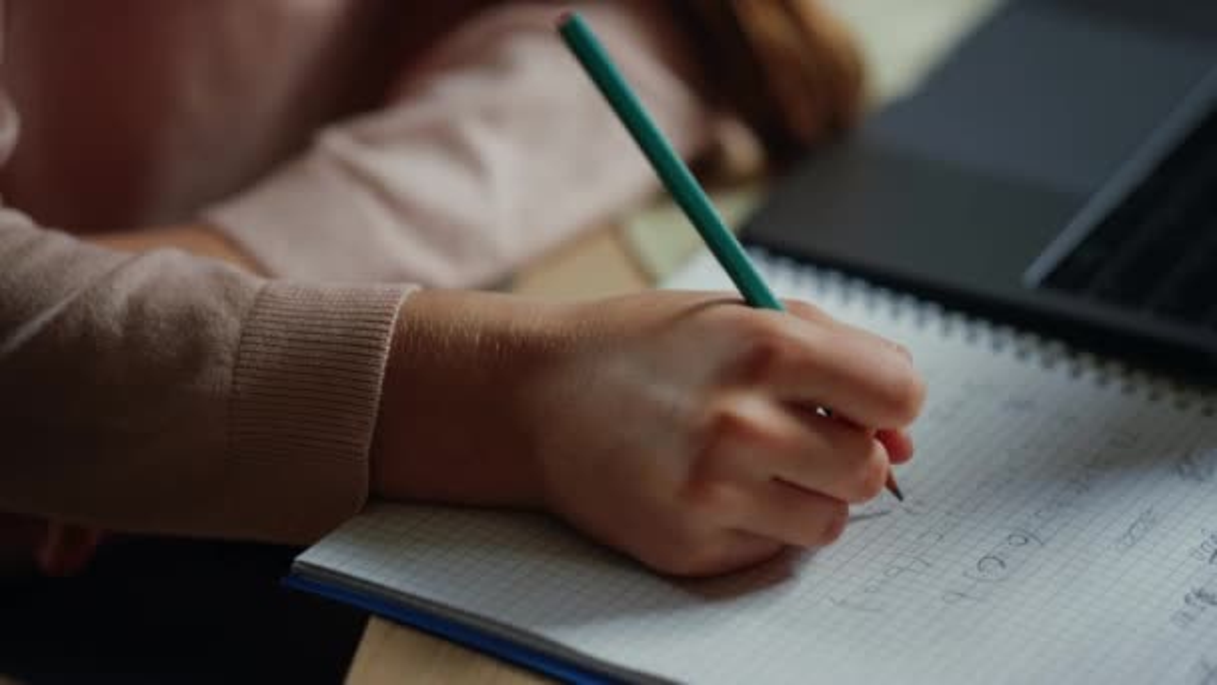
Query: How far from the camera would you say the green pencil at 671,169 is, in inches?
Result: 23.3
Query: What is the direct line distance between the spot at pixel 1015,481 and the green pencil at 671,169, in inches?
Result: 5.3
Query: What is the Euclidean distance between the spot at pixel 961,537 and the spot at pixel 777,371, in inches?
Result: 2.9
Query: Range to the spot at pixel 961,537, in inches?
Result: 23.0
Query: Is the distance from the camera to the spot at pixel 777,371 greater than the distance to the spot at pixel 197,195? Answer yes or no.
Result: No
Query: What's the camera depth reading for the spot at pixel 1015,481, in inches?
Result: 24.0
